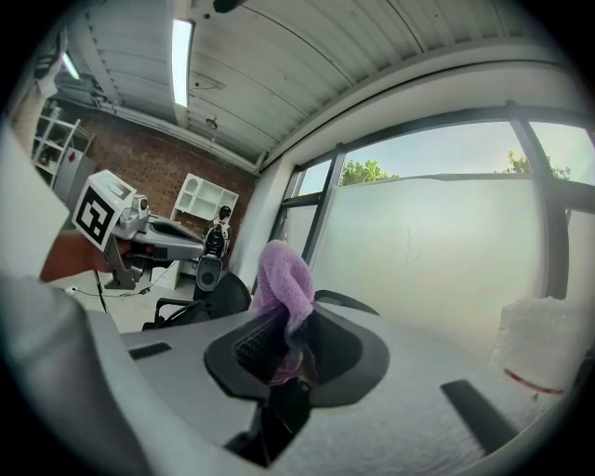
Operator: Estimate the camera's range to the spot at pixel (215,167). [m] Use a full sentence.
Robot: The estimated depth of the spot at pixel (215,167) from the camera is 2.44 metres.
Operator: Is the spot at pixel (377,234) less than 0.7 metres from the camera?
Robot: no
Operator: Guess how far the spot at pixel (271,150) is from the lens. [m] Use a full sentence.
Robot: Looking through the camera, the spot at pixel (271,150) is about 2.39 metres away.
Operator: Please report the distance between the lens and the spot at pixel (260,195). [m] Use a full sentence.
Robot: From where the picture was taken, the spot at pixel (260,195) is about 2.31 metres away.
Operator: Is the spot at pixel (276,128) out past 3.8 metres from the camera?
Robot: no
